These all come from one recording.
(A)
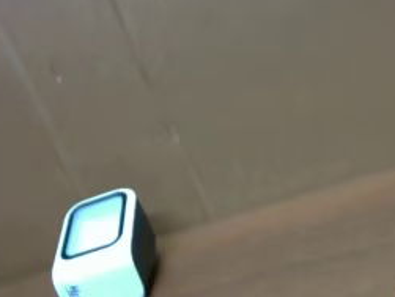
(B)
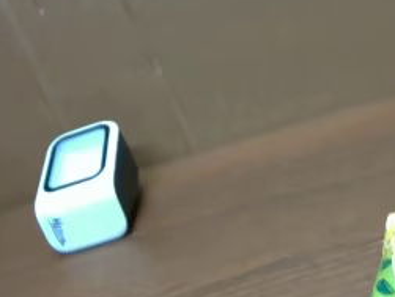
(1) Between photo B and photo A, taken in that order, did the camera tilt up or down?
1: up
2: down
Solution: 1
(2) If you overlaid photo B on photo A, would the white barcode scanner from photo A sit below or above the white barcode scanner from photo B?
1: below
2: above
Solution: 1
